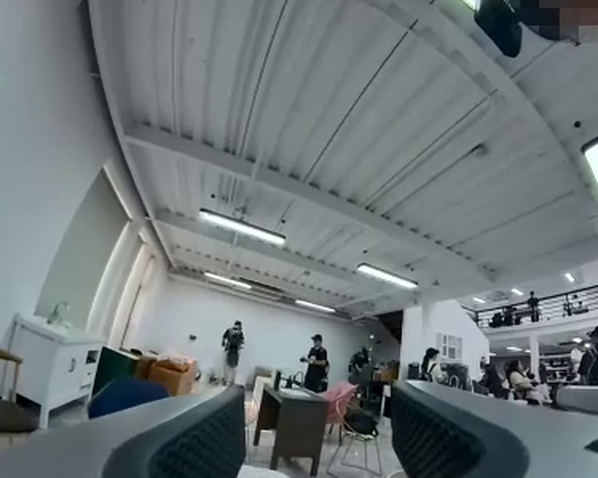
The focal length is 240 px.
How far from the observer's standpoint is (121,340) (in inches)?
151.17

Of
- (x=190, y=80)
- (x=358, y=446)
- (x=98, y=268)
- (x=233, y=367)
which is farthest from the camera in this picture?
(x=233, y=367)

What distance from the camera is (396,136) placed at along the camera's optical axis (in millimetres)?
1877

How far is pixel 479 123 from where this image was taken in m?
1.526

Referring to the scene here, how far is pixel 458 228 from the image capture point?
8.797ft

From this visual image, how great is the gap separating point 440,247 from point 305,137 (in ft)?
7.743

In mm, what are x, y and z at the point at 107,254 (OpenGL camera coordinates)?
(-2748, -146, -3012)

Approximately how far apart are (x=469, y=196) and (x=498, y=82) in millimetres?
1342

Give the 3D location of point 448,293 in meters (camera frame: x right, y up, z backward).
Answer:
(2.832, -0.993, -3.978)

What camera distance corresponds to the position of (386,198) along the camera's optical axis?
2.559 metres

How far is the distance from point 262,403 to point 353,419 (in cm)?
102.1

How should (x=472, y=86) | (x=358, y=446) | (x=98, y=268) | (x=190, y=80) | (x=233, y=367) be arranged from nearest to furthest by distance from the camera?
(x=472, y=86)
(x=190, y=80)
(x=358, y=446)
(x=98, y=268)
(x=233, y=367)

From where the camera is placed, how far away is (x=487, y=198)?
6.979 feet

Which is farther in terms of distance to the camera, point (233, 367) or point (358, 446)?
point (233, 367)

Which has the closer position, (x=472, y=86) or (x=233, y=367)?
(x=472, y=86)

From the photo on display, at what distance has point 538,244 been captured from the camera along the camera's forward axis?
244.5 centimetres

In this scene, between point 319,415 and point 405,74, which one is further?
point 319,415

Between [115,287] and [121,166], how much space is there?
5.998 feet

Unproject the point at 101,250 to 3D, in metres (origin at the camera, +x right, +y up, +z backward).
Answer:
(-2.666, -0.090, -2.798)

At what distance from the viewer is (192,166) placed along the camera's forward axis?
2.748m

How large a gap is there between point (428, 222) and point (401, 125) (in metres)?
1.424

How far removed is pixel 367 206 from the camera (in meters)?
2.756

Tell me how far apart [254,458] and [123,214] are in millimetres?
3612
